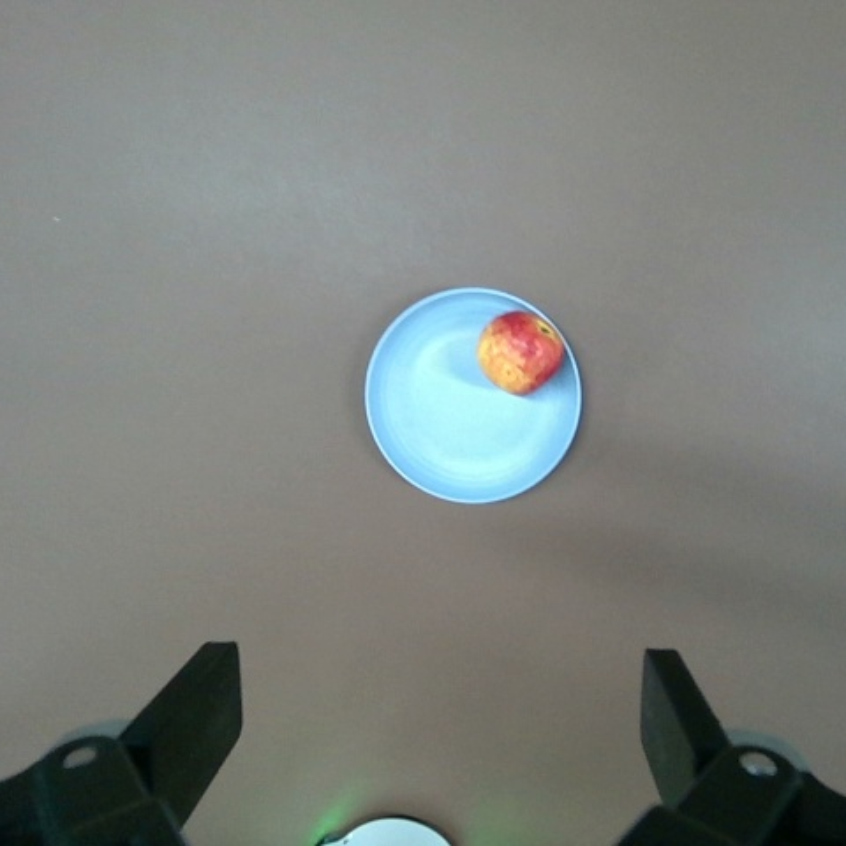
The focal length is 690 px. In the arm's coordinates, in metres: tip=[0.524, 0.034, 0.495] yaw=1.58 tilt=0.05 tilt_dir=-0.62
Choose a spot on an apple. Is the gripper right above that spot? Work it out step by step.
Apple: pixel (519, 349)
Going straight down, the gripper lands at: (489, 430)
Offset right in the picture ≈ 0.028 m
Offset up in the picture ≈ 0.077 m
Picture right, in the arm's axes = (cos(yaw), sin(yaw)) = (cos(1.58), sin(1.58)) = (-0.009, 1.000)
Picture up, in the arm's axes = (-sin(yaw), cos(yaw)) = (-1.000, -0.009)
Move = offset right * picture right + offset up * picture up = 0.028 * (-0.009, 1.000) + 0.077 * (-1.000, -0.009) = (-0.077, 0.027) m
Goal = tip + move = (0.524, 0.034) + (-0.077, 0.027) = (0.447, 0.061) m
Distance to move = sqrt((-0.077)^2 + 0.027^2) = 0.082 m
Lined up (within 0.02 m)? 0.082 >= 0.02, so no
